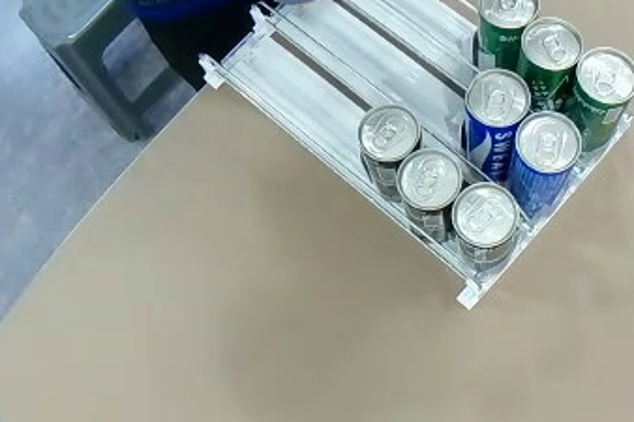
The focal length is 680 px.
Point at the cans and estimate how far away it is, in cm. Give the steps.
Position in the image: (496, 132)
Opposite edges: (465, 113), (515, 130)
Size in the image = sqrt((515 - 465)^2 + (130 - 113)^2) = 53 px
True size ≈ 4.1 cm
Distance from the camera = focal length * true size / size in the image = 680 * 4.1 / 53 = 52.6 cm
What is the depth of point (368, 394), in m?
0.62
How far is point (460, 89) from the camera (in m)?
0.67
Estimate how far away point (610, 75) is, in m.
0.51
